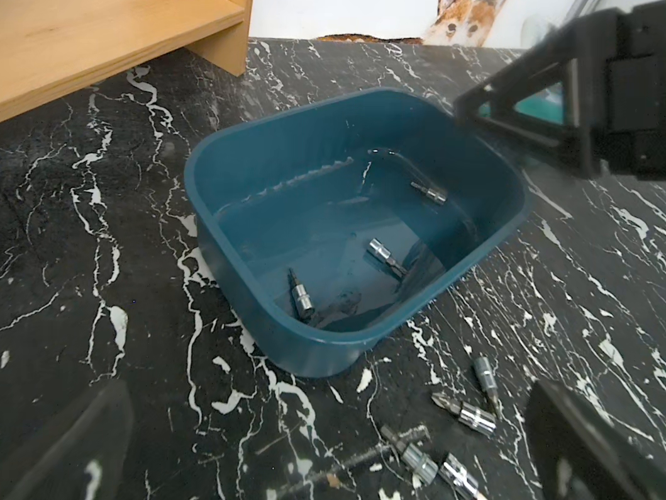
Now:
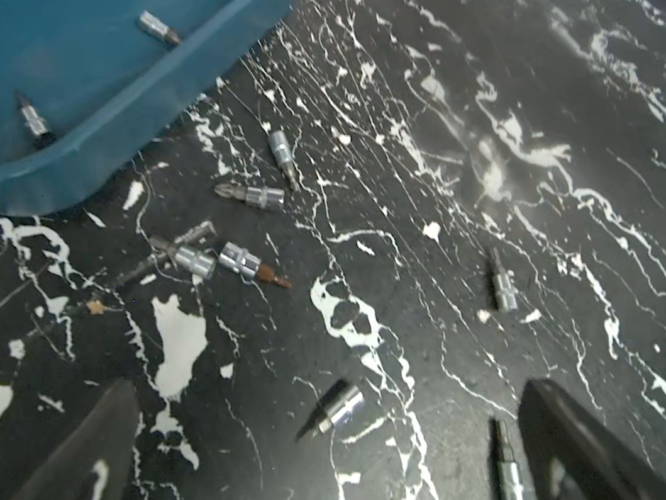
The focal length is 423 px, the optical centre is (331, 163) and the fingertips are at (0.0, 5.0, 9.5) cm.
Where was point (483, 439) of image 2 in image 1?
out of view
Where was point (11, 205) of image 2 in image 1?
[284, 361]
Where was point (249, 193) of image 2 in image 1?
[465, 410]
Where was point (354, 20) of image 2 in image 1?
[533, 272]
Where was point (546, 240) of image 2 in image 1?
out of view
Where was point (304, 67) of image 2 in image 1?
[495, 303]
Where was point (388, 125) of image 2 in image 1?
[575, 378]
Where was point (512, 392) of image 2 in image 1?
out of view
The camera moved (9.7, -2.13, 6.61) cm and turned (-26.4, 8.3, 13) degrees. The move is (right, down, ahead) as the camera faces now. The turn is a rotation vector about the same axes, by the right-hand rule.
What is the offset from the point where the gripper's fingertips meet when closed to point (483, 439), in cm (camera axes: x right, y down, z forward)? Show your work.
Match in image 1: out of view, so can't triangulate
Depth ≈ 20.6 cm
Right of the camera ≈ 7.5 cm
Down from the camera ≈ 12.6 cm
From the fingertips = (right, down, depth) − fingertips = (7.5, 12.6, 20.6) − (0.0, 5.0, 9.5) = (7.5, 7.6, 11.1) cm
If I closed now, would that point be between the fingertips? no
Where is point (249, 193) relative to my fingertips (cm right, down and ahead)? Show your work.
Match in image 1: (465, 410)
Lens distortion: small
With the camera's turn undone = (465, 410) rotated by (26.4, -8.3, -13) degrees = (411, 165)
Disparity in x = 411 − 249 = 162 px
Pixels from centre = 411 − 331 = 80 px
Depth = (focal length × move right − pixels from centre × move ahead) / disparity = (423 × 9.7 − 80 × 6.61) / 162 = (4103.1 − 528.8) / 162 = 3574.3 / 162 = 22.1 cm
Right of the camera ≈ -4.3 cm
Down from the camera ≈ 1.4 cm
From the fingertips = (right, down, depth) − fingertips = (-4.3, 1.4, 22.1) − (0.0, 5.0, 9.5) = (-4.3, -3.6, 12.6) cm
If I closed now, would that point be between the fingertips? no
